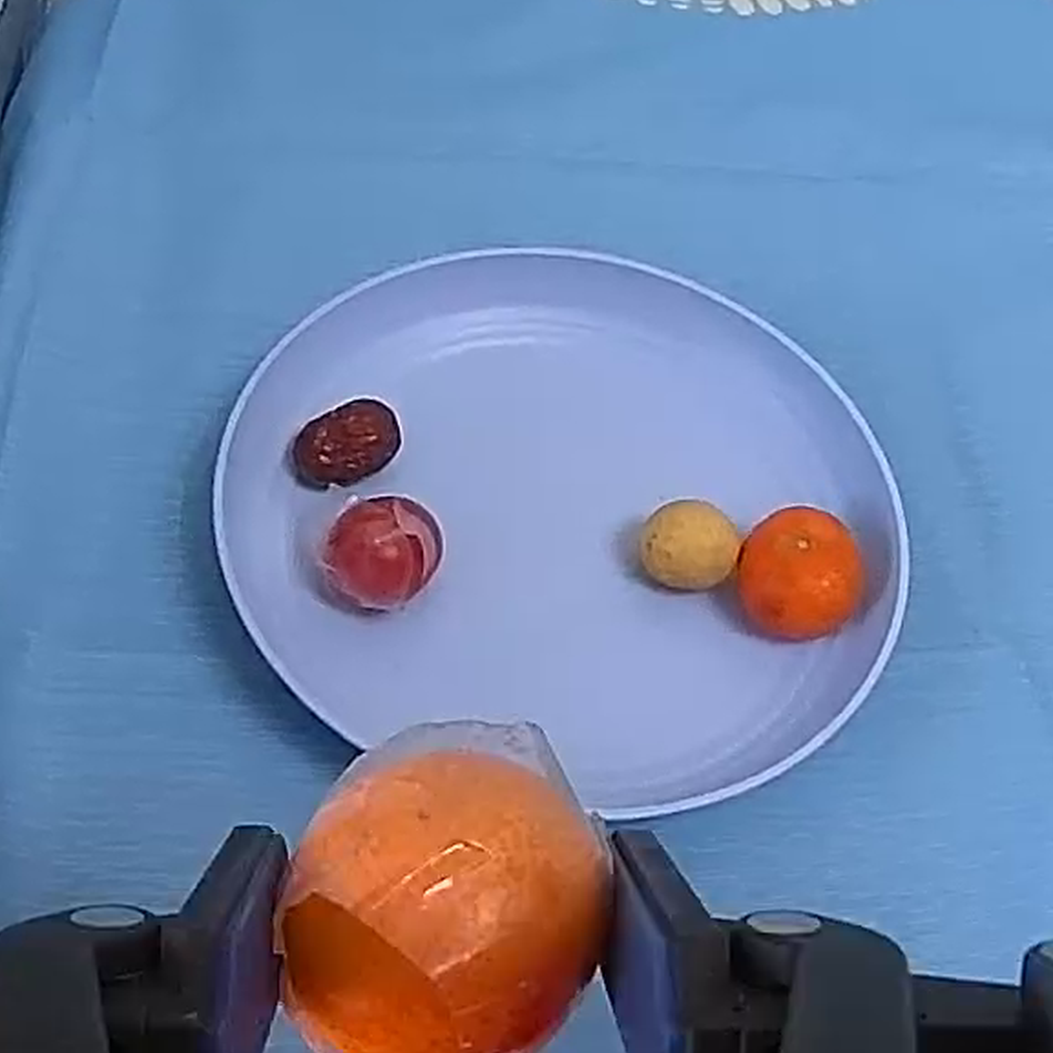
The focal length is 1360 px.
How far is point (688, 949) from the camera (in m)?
0.105
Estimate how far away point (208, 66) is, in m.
0.531
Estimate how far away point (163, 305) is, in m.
0.446
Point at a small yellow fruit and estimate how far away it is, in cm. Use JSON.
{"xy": [687, 542], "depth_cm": 38.0}
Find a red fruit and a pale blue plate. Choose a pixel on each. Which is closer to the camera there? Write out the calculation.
Red fruit: at (382, 552), depth ≈ 36.7 cm
Pale blue plate: at (564, 395), depth ≈ 42.9 cm
Depths: 36.7 < 42.9
Closer: red fruit
